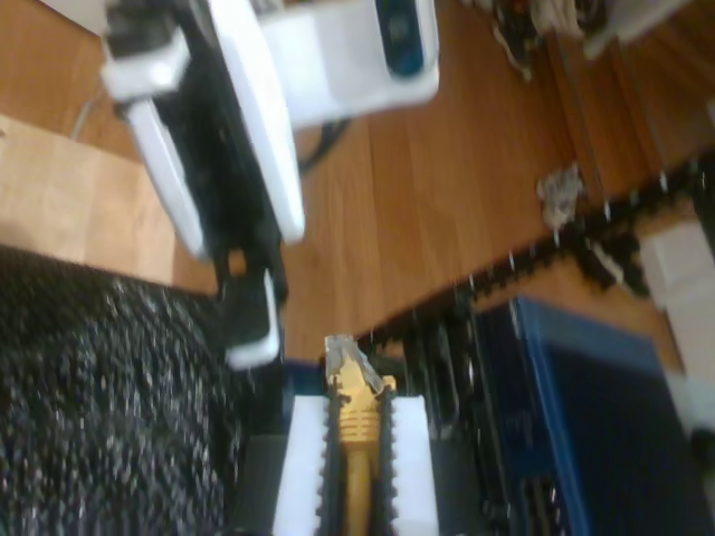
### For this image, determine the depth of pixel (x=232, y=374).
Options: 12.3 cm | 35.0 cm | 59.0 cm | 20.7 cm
59.0 cm

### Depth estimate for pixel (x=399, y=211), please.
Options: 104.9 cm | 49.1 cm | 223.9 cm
223.9 cm

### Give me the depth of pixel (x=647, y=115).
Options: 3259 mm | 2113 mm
3259 mm

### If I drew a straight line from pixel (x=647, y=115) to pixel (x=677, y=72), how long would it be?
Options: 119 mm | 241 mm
241 mm

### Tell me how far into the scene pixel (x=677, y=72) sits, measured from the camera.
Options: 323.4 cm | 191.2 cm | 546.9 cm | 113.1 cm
323.4 cm

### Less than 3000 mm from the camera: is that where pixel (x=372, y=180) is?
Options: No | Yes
Yes

